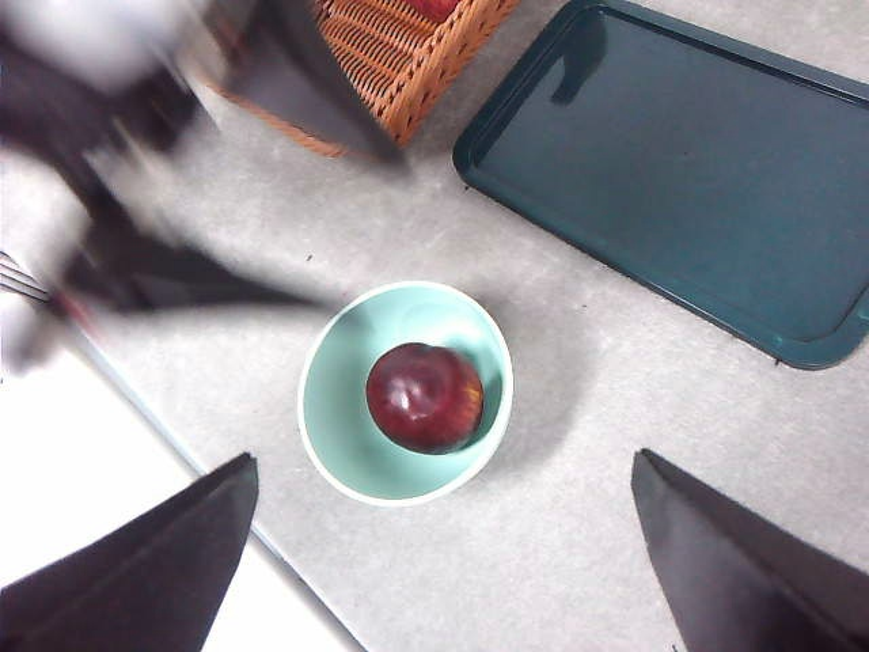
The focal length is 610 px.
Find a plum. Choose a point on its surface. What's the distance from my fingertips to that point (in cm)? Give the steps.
Where the fingertips would meet: pixel (450, 471), depth ≈ 12.3 cm
Plum: pixel (425, 397), depth ≈ 30.9 cm
Forward = object depth - fingertip depth = 30.9 - 12.3 = 18.6 cm
Right of the fingertips ≈ -1.1 cm
Down from the fingertips ≈ 0.7 cm
Straight-line distance = √(forward² + right² + down²) = √(18.6² + (-1.1)² + 0.7²) = 18.6 cm
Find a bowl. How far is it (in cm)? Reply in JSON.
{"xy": [333, 409], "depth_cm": 34.5}
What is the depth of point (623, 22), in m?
0.41
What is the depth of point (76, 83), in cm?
16.9
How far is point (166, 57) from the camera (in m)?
0.18
